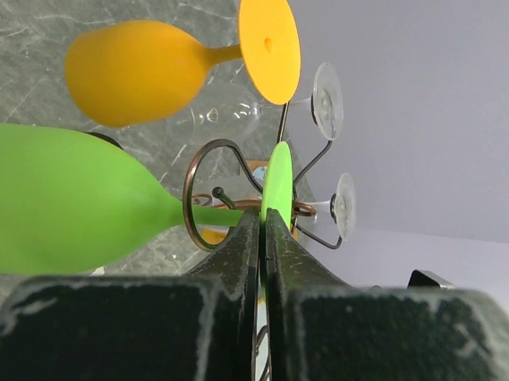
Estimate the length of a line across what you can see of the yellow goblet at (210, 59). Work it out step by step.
Physical span ≈ 18.3 cm
Opposite edges: (75, 102), (297, 32)
Apparent span = √((297 - 75)² + (102 - 32)²) = 233 px
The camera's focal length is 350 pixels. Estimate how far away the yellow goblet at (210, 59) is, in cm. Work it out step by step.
Distance from the camera = focal length × physical span / apparent span = 350 × 18.3 / 233 = 27.5 cm
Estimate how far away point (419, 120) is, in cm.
77.6
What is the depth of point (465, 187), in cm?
86.2
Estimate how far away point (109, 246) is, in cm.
17.1
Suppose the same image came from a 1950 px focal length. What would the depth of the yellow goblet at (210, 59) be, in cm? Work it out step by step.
Distance from the camera = focal length × physical span / apparent span = 1950 × 18.3 / 233 = 153.2 cm
